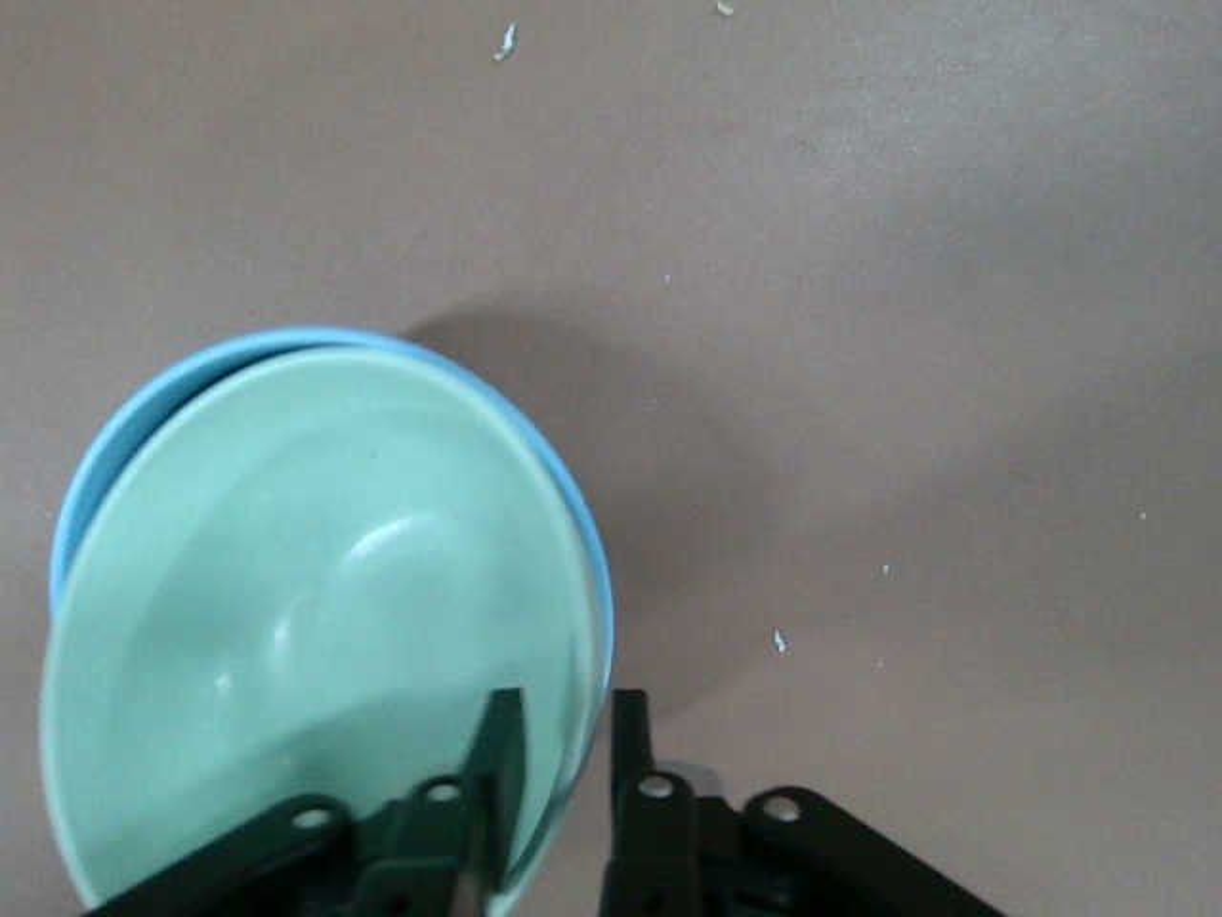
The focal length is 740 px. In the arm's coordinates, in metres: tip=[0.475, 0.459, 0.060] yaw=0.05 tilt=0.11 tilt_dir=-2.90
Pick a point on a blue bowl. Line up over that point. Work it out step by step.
Blue bowl: pixel (113, 447)
Spot straight below the gripper: (567, 730)
Gap right in the image: about -0.103 m
Gap up in the image: about 0.063 m
Image right, in the arm's axes = (cos(yaw), sin(yaw)) = (cos(0.05), sin(0.05)) = (0.999, 0.050)
Image up, in the arm's axes = (-sin(yaw), cos(yaw)) = (-0.050, 0.999)
Move = gap right * image right + gap up * image up = -0.103 * (0.999, 0.050) + 0.063 * (-0.050, 0.999) = (-0.106, 0.058) m
Target = tip + move = (0.475, 0.459) + (-0.106, 0.058) = (0.369, 0.517) m
Distance to move = sqrt((-0.106)^2 + 0.058^2) = 0.121 m
Lined up to begin with (within 0.02 m)? 0.121 >= 0.02, so no
